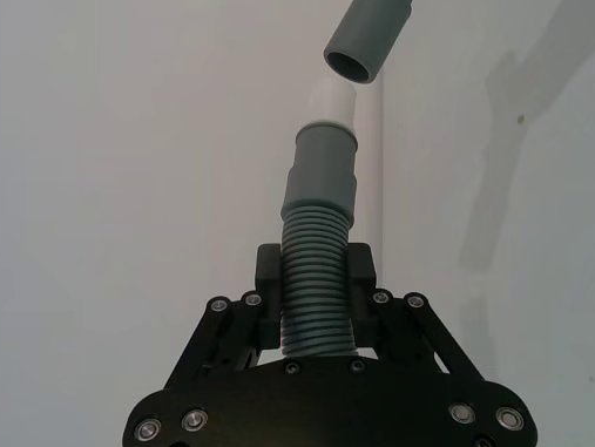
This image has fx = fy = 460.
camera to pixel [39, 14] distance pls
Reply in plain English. Relative to the camera, pixel [39, 14] sits at a depth of 45 cm.
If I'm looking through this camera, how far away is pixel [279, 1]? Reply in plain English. Seen from the camera, pixel [279, 1] lies at a depth of 51 cm.
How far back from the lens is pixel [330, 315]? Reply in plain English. Relative to the camera, pixel [330, 315] sits at a depth of 15 cm.
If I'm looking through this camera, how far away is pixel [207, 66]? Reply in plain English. The camera's distance to pixel [207, 66] comes out to 48 cm.
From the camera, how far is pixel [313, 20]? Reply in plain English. In this image, the depth of pixel [313, 20] is roughly 52 cm.
